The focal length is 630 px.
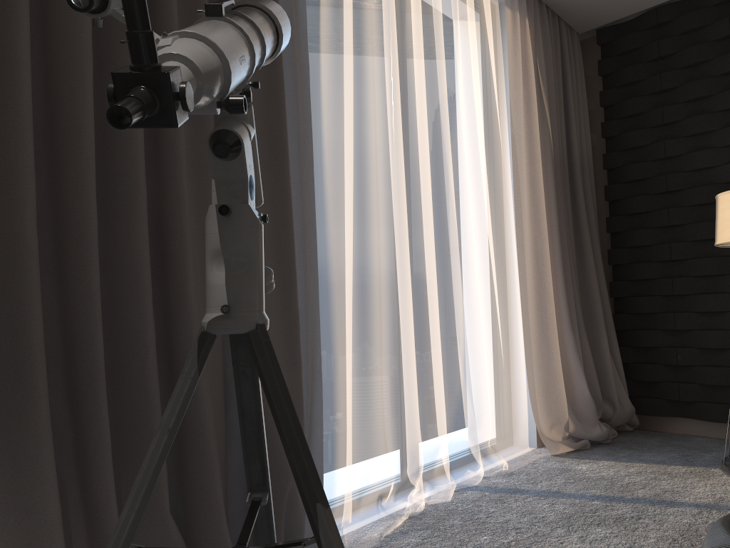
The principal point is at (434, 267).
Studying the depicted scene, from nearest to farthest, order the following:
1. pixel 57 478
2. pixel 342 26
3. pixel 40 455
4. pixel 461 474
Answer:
pixel 40 455
pixel 57 478
pixel 342 26
pixel 461 474

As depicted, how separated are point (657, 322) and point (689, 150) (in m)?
1.00

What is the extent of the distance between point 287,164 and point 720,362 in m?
2.70

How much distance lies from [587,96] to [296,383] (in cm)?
312

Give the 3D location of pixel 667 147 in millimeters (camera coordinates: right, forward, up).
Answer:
(1351, 3624, 695)

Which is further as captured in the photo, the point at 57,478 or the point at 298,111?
the point at 298,111

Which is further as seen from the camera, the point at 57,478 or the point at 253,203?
the point at 57,478

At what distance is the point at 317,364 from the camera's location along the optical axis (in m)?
1.89

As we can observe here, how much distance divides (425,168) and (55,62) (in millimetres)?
1390

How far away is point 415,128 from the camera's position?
2500mm

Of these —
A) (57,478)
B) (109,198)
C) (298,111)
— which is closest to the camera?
(57,478)

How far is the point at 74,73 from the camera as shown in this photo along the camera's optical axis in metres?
1.35

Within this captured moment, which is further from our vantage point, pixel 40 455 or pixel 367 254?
pixel 367 254

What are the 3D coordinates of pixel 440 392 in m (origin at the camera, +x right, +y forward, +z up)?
(0.03, 2.49, -0.49)

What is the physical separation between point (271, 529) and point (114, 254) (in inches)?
28.0

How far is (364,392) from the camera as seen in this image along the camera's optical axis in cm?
223

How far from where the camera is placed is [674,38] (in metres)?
3.63

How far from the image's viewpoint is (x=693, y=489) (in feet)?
8.31

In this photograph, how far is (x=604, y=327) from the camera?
11.8ft

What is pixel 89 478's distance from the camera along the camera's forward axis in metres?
1.31

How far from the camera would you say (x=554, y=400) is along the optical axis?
3.26 metres

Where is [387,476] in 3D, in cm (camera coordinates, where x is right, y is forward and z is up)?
(-17, 228, -76)

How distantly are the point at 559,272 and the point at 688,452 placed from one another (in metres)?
1.11
